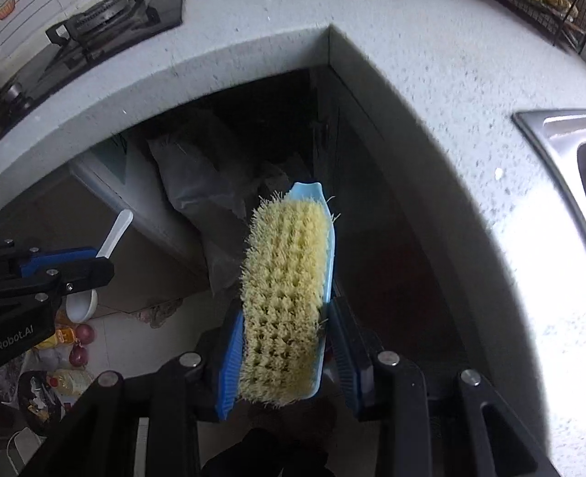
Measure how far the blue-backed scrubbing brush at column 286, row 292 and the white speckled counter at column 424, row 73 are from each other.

0.175 m

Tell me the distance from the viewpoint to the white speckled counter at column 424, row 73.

0.155 m

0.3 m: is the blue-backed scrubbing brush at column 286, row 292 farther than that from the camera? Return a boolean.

false

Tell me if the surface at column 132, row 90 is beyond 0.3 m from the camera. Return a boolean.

false

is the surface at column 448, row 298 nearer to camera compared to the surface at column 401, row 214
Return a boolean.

true

